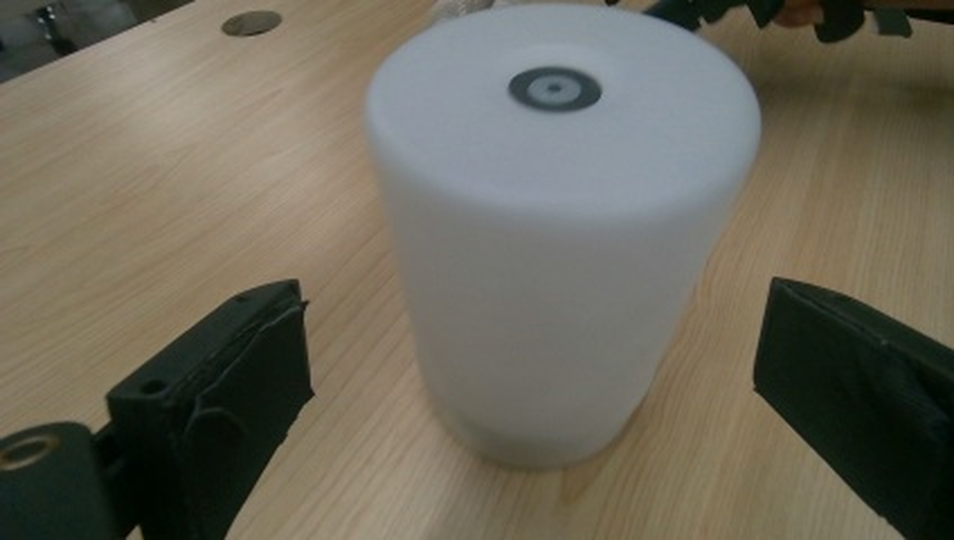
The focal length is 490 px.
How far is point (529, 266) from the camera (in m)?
0.096
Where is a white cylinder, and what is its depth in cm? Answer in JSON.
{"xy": [563, 226], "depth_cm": 8.8}
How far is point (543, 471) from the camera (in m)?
0.170
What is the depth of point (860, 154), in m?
0.275
